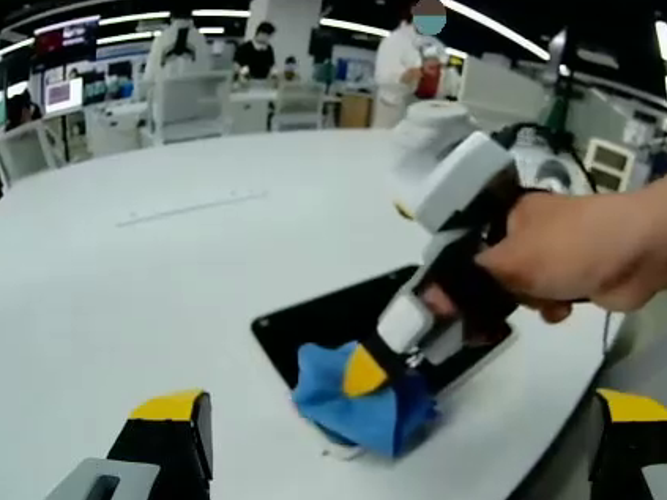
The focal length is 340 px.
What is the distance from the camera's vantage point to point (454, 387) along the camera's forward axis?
9.89 inches

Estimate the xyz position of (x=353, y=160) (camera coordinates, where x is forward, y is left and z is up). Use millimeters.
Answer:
(897, -52, 246)

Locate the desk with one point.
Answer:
[89,289]

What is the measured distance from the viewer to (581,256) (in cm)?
11.7

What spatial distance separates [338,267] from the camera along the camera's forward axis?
0.416m

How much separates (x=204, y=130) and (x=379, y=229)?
181.2 centimetres

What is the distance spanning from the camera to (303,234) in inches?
19.20

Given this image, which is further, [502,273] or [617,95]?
[617,95]

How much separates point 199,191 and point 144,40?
20.208 feet

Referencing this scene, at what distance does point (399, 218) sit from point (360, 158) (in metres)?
0.414

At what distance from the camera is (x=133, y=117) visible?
220.4 cm

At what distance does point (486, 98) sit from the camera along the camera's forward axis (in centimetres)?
109.7

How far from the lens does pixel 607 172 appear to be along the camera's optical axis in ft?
2.928

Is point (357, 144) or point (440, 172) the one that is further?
point (357, 144)

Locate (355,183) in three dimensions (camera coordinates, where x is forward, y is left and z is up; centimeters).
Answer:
(70.9, -4.6, 14.2)

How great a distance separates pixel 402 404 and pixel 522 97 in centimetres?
148.4

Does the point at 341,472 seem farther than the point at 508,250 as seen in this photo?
Yes

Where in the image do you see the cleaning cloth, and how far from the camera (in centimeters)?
(346,404), 21.6 centimeters

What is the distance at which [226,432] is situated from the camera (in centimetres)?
21.1

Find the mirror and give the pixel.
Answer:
(342, 319)
